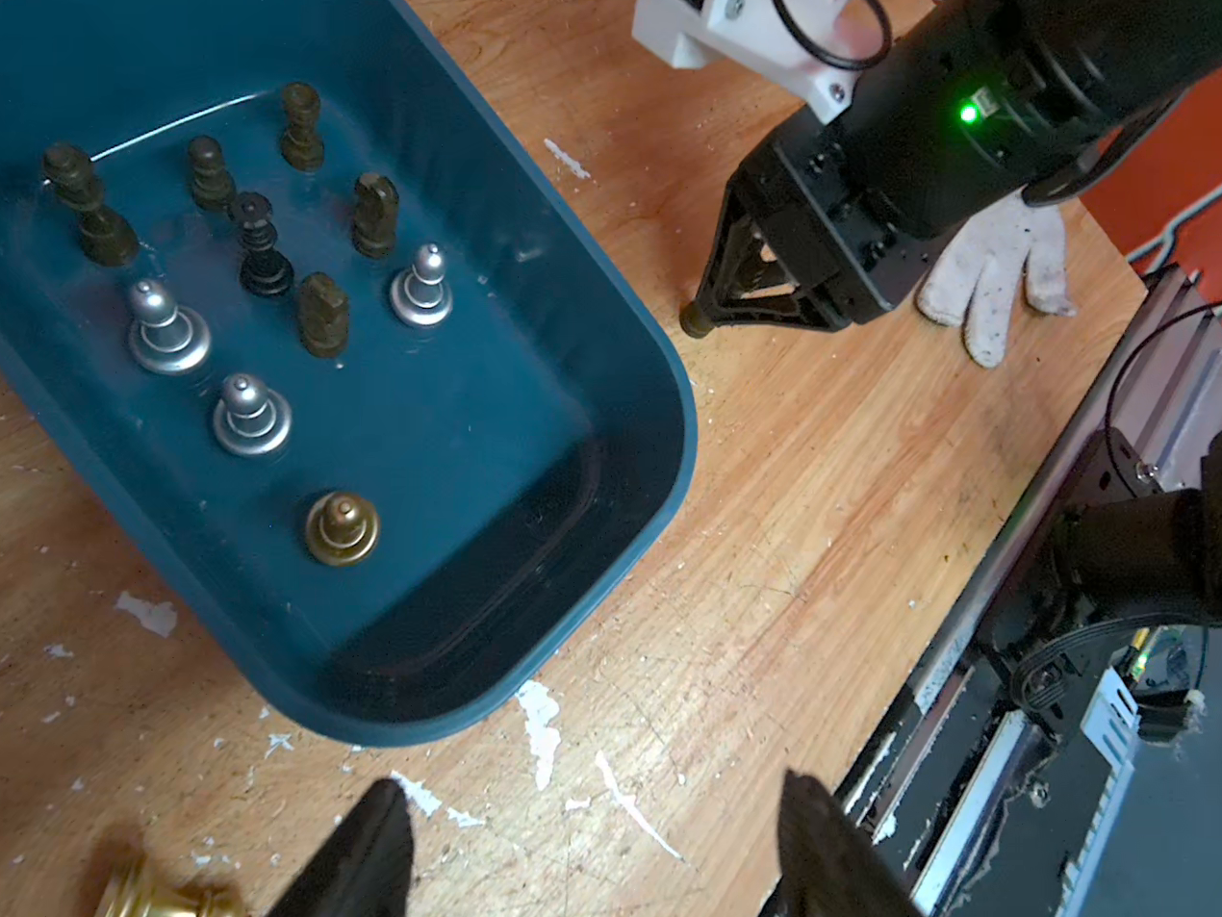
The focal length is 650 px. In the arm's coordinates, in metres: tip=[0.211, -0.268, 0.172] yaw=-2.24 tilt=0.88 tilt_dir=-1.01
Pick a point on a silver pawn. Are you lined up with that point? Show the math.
Silver pawn: pixel (168, 336)
Going straight down, the gripper lands at: (425, 738)
Offset right in the image ≈ -0.099 m
Offset up in the image ≈ 0.122 m
Image right, in the arm's axes = (cos(yaw), sin(yaw)) = (cos(-2.24), sin(-2.24)) = (-0.620, -0.784)
Image up, in the arm's axes = (-sin(yaw), cos(yaw)) = (0.784, -0.620)
Move = offset right × image right + offset up × image up = -0.099 × (-0.620, -0.784) + 0.122 × (0.784, -0.620) = (0.157, 0.002) m
Goal = tip + move = (0.211, -0.268) + (0.157, 0.002) = (0.368, -0.266) m
Distance to move = √(0.157² + 0.002²) = 0.157 m
Lined up (within 0.02 m)? 0.157 ≥ 0.02, so no
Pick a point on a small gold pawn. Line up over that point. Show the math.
Small gold pawn: pixel (137, 909)
Going straight down, the gripper lands at: (425, 738)
Offset right in the image ≈ -0.078 m
Offset up in the image ≈ -0.037 m
Image right, in the arm's axes = (cos(yaw), sin(yaw)) = (cos(-2.24), sin(-2.24)) = (-0.620, -0.784)
Image up, in the arm's axes = (-sin(yaw), cos(yaw)) = (0.784, -0.620)
Move = offset right × image right + offset up × image up = -0.078 × (-0.620, -0.784) + (-0.037) × (0.784, -0.620) = (0.019, 0.084) m
Goal = tip + move = (0.211, -0.268) + (0.019, 0.084) = (0.230, -0.184) m
Distance to move = √(0.019² + 0.084²) = 0.086 m
Lined up before the move (within 0.02 m)? 0.086 ≥ 0.02, so no
